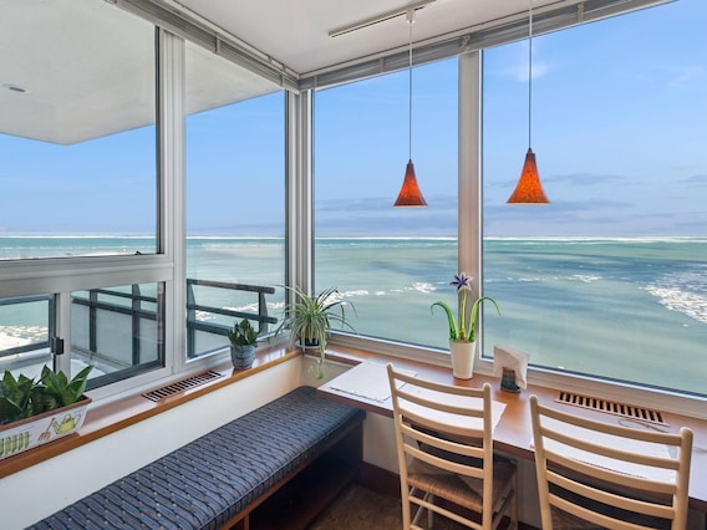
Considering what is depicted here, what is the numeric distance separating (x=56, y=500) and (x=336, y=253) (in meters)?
2.10

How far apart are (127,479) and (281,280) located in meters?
1.66

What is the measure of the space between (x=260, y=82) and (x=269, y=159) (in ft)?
1.72

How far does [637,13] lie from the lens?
2.00 m

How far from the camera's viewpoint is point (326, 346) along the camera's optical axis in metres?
2.85

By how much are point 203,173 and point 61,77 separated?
2.61 feet

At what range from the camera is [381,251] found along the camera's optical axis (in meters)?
2.82

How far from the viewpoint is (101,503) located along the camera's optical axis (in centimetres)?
147

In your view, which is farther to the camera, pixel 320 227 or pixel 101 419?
pixel 320 227

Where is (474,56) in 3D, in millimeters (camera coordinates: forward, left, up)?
(2353, -720, 1243)

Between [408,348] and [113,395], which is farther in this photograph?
[408,348]

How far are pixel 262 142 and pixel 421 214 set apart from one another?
126cm

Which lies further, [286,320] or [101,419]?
[286,320]

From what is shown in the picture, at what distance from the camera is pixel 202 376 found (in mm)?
2203

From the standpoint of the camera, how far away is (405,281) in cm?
273

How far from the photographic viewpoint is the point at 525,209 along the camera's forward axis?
2278 millimetres

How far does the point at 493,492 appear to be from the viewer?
65.6 inches

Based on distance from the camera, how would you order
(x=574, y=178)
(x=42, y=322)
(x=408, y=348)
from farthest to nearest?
(x=408, y=348) → (x=574, y=178) → (x=42, y=322)

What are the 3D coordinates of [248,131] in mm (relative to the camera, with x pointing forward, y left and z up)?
(2703, 741, 938)

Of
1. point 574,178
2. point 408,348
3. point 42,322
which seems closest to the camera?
point 42,322

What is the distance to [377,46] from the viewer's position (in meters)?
2.51

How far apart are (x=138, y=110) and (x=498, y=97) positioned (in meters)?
2.03

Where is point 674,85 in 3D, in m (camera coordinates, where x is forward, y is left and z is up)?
(1.96, -1.56, 0.88)
